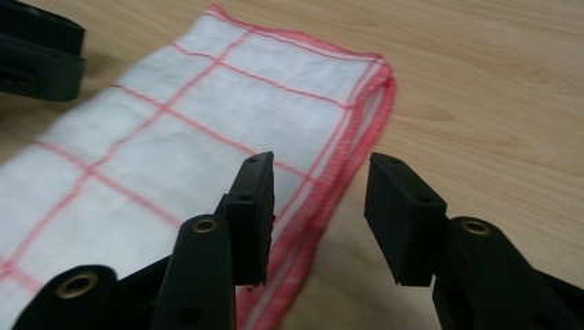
[request] depth of the cloth @ x=172, y=145
[reply] Approximately 14.0 cm.
[request] Is it point x=145, y=83 or point x=192, y=212 that's farther from the camera?
[reply] That's point x=145, y=83.
[request] Distance of the cloth @ x=172, y=145 relative to point x=192, y=212?
[reply] Best guess: 3.8 cm.
[request] Find the real distance, not the image one, between point x=186, y=59 and point x=389, y=59.
[reply] Around 12.6 cm.
